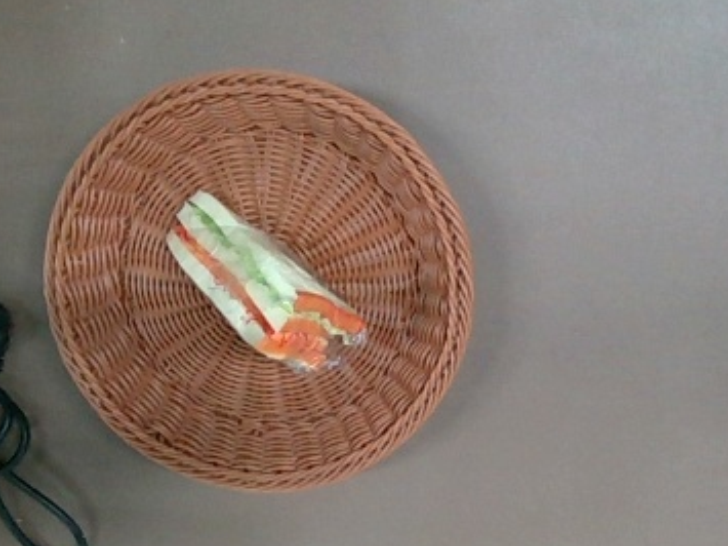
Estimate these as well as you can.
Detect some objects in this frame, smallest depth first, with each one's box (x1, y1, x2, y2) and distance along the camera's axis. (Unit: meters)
- wrapped sandwich: [166, 191, 365, 372]; 0.543 m
- round brown wicker basket: [45, 72, 474, 491]; 0.569 m

